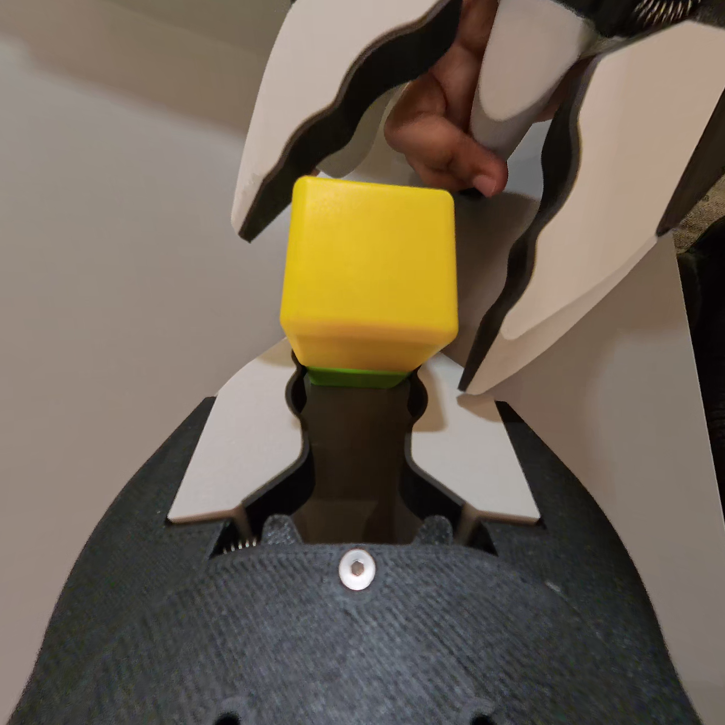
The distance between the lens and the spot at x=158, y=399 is 0.139 meters.
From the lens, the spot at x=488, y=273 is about 0.172 meters away.
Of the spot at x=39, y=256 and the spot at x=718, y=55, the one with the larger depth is the spot at x=39, y=256.
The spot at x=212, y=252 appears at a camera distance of 0.158 meters.
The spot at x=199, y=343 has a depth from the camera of 0.147 meters.
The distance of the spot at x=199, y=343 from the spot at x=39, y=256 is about 0.089 meters.
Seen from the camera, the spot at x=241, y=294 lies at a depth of 0.154 meters.
